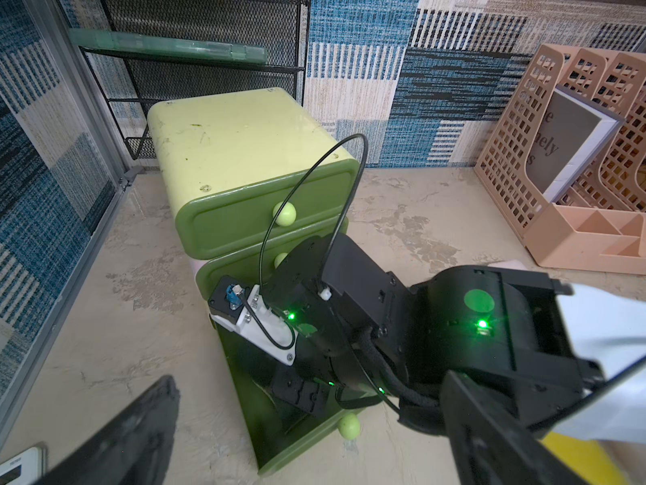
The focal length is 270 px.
Estimate the distance between the camera and pixel (244, 216).
10.6 inches
Estimate the distance between the camera and pixel (117, 226).
19.7 inches
Estimate the distance between the camera and pixel (188, 428).
12.3 inches
